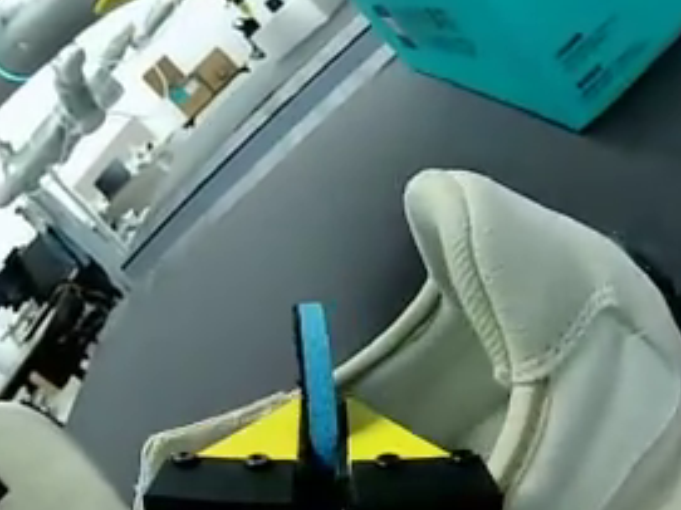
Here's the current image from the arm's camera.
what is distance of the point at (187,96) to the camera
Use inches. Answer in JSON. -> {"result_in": 165.0}
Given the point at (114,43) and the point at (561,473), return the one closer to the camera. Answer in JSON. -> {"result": "point at (561,473)"}
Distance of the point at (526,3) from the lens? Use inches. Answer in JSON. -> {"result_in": 9.4}
